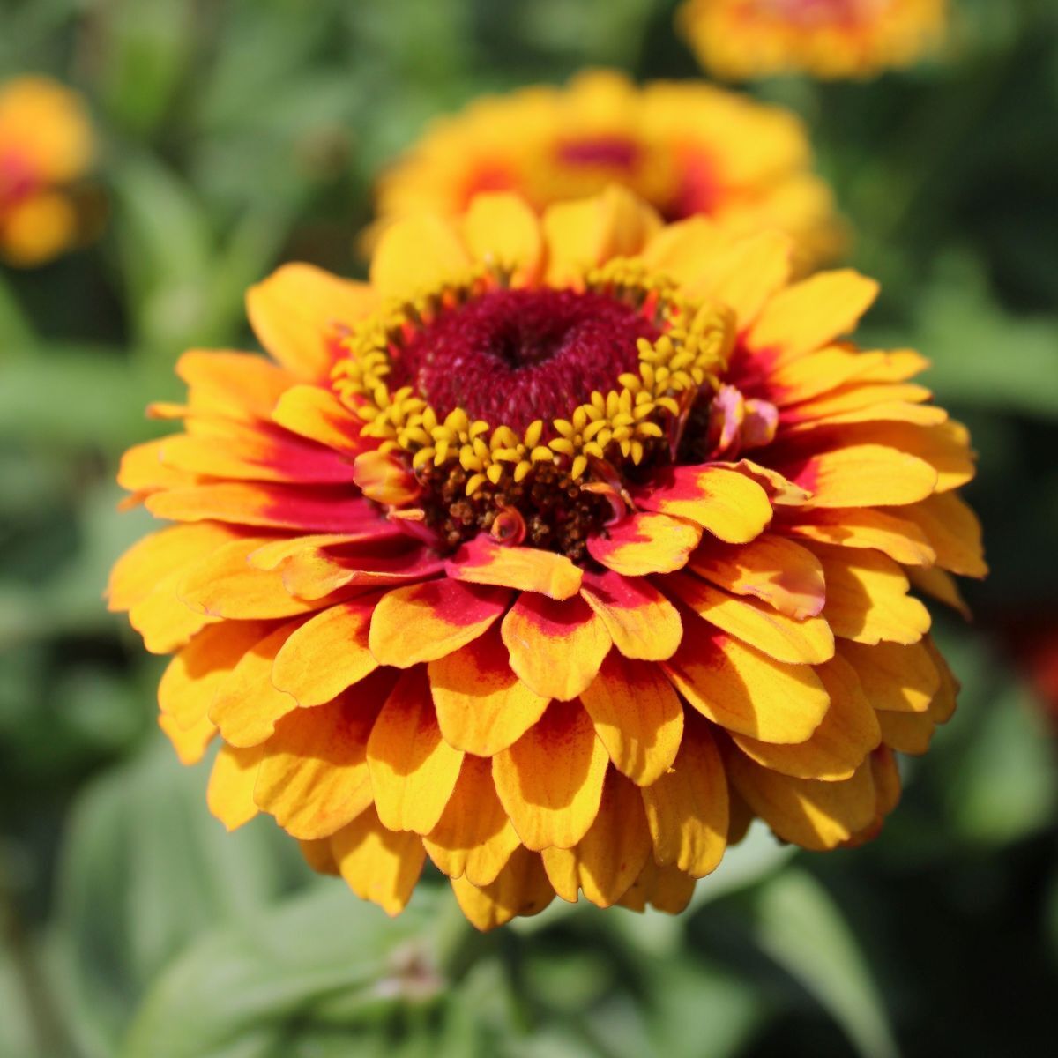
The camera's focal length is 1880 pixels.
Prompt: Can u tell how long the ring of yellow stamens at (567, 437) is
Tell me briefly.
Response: 2.9 cm or so.

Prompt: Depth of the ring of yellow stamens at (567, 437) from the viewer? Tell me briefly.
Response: Maybe 13.9 cm.

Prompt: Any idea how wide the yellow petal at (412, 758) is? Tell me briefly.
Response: Close to 0.6 cm.

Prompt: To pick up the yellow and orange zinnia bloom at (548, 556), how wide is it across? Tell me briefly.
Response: About 6.3 cm.

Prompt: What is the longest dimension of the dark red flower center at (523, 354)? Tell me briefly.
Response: Maybe 2.1 cm.

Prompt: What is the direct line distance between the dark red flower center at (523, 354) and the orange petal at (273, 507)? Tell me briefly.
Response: My estimate is 2.4 cm.

